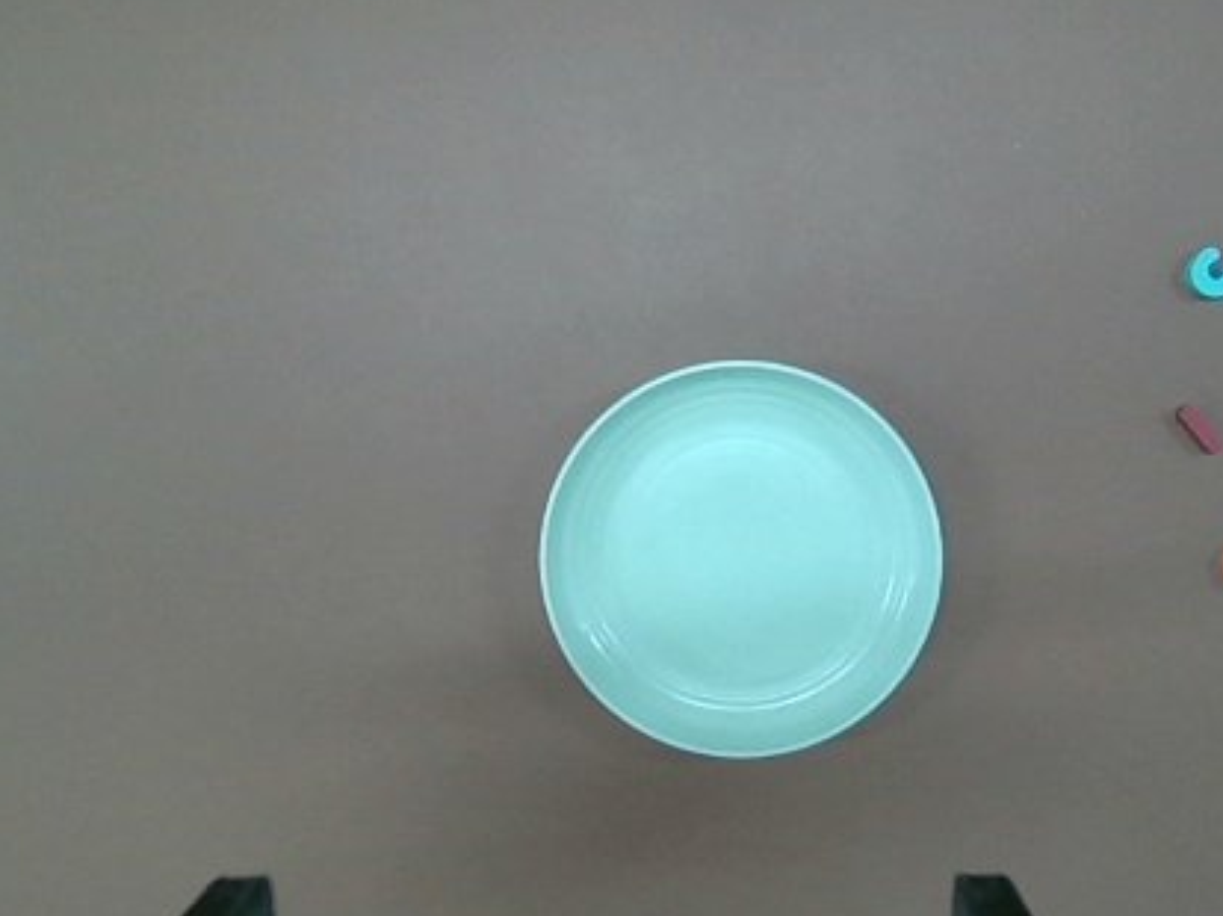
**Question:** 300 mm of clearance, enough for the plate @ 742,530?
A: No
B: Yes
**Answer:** B

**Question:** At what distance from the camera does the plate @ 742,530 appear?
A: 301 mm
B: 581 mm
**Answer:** B

